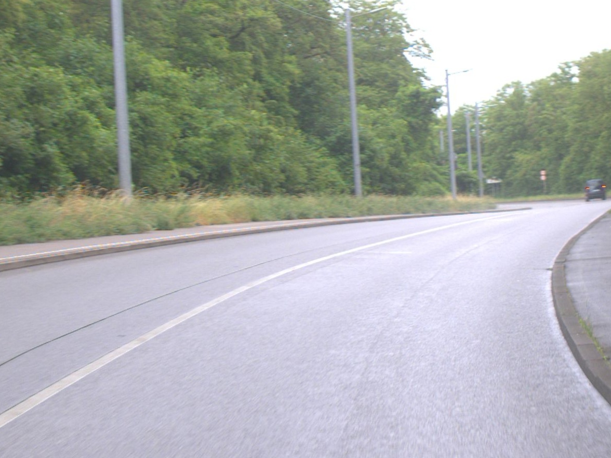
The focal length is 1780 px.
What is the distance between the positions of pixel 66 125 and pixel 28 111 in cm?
235

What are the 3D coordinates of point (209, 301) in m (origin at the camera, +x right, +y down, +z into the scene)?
(-1.07, 0.81, 19.92)

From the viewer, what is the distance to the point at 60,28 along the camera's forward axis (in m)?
53.8

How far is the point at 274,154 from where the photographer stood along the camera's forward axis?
71113mm

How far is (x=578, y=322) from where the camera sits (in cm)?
1681

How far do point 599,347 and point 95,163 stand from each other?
3476cm

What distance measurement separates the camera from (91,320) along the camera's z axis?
17.4 meters

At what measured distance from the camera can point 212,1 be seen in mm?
73171

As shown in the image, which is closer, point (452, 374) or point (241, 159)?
point (452, 374)

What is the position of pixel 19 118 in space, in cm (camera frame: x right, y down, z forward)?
(-663, -255, 4100)

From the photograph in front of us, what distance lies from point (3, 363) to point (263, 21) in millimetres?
63925

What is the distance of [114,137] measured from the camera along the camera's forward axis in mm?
47218

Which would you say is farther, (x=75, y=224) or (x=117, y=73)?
(x=117, y=73)

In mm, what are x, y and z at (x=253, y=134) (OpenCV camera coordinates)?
(-1832, -3328, 63258)

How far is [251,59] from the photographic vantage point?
2927 inches

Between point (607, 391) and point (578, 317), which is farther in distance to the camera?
point (578, 317)

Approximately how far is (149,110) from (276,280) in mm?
29900

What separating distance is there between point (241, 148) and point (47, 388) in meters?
51.6

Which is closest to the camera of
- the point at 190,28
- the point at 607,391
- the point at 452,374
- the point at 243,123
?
the point at 607,391

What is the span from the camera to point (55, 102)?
4577 centimetres

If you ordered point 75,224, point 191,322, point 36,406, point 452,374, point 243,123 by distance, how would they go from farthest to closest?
point 243,123 > point 75,224 > point 191,322 > point 452,374 > point 36,406

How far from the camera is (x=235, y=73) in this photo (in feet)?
240

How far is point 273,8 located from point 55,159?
31236 millimetres
